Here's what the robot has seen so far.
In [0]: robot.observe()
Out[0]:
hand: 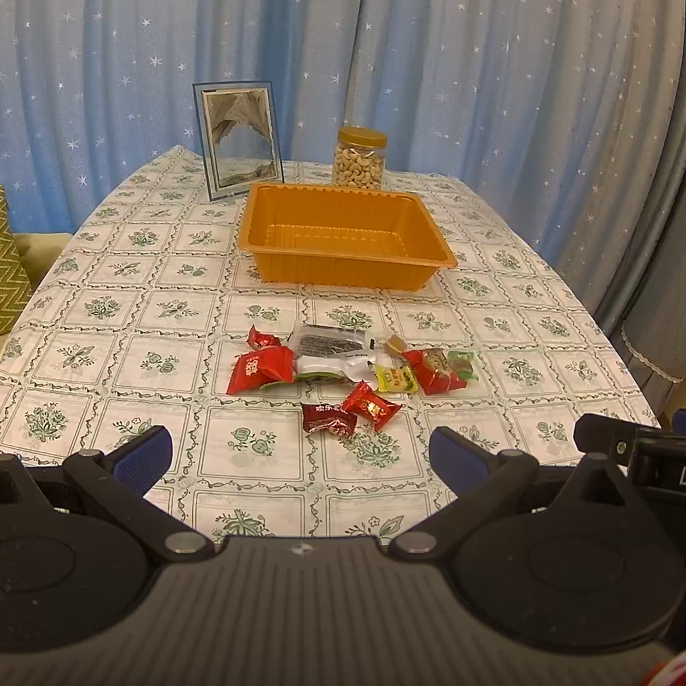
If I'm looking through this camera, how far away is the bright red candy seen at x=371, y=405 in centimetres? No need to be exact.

Approx. 34 cm.

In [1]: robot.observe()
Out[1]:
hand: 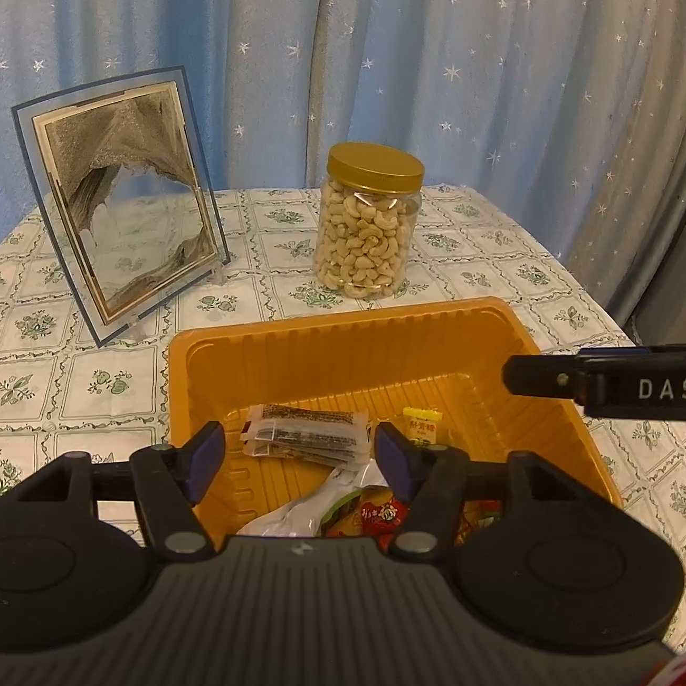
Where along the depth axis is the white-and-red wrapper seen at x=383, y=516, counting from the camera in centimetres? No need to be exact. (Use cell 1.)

Approx. 22 cm.

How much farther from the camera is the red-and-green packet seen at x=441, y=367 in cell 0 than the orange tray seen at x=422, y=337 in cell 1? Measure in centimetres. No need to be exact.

7 cm.

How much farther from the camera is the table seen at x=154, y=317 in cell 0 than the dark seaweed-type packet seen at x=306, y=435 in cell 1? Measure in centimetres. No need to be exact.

18 cm.

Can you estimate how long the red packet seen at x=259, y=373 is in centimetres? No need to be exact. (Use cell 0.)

Approx. 6 cm.

